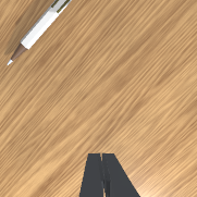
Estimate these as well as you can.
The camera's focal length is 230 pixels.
In this image, the depth of the spot at pixel (196, 85) is roughly 19.2 cm.
The estimated depth of the spot at pixel (196, 53) from the camera is 18.6 cm.
Checking the spot at pixel (177, 174) against the spot at pixel (59, 46), the farther from the camera turns out to be the spot at pixel (177, 174).
Taking depth into account, the spot at pixel (59, 46) and the spot at pixel (177, 174) are 15.1 cm apart.
The photo places the spot at pixel (84, 133) at a depth of 19.9 cm.
The vector from the spot at pixel (196, 53) to the spot at pixel (84, 133) has a length of 10.9 cm.
